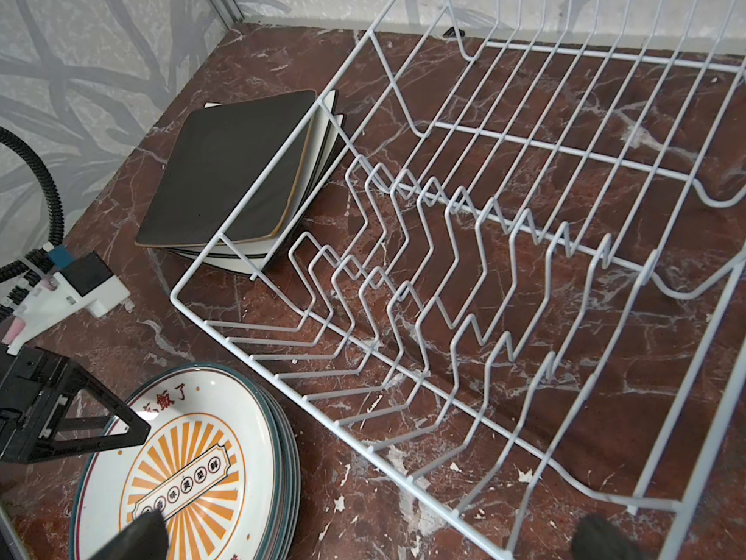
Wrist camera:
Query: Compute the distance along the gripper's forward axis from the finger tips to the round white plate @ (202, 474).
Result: 19.4 centimeters
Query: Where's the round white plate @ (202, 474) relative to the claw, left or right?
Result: left
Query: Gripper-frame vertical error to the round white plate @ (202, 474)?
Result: down: 20.2 centimeters
